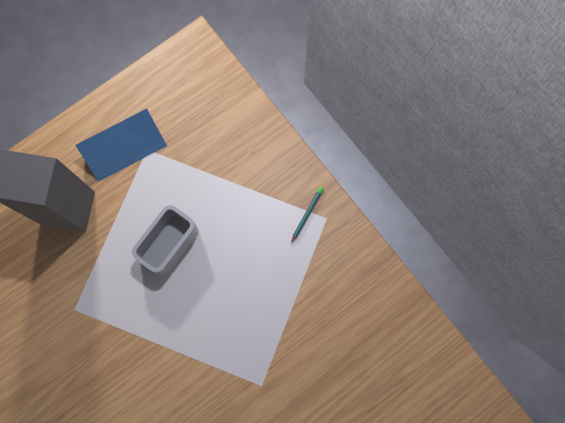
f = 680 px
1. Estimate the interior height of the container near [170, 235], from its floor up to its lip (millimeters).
46 mm.
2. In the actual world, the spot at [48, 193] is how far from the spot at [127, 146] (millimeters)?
204 mm.
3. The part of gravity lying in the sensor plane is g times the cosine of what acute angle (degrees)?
78°.
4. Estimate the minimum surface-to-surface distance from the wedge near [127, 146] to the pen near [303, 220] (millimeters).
241 mm.
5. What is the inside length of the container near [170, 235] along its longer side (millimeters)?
83 mm.
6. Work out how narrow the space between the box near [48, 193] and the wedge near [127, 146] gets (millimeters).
17 mm.
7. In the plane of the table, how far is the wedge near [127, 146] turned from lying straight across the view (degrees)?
29°.
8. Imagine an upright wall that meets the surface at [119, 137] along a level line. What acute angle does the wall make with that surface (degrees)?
44°.
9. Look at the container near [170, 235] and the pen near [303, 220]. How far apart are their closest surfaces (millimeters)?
142 mm.
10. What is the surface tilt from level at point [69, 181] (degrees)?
90°.
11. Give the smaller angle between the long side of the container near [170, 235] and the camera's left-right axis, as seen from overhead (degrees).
54°.
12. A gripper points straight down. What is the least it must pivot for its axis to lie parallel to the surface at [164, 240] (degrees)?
90°.
